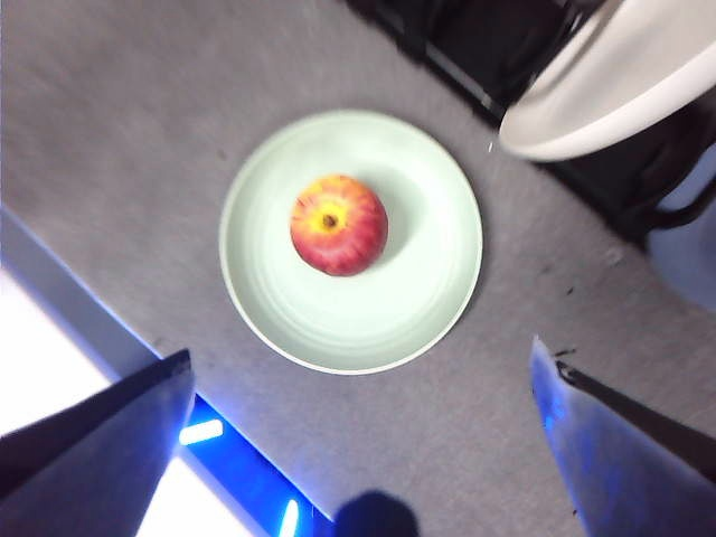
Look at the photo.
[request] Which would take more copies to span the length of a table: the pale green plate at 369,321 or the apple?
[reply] The apple.
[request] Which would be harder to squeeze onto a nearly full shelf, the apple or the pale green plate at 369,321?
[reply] The pale green plate.
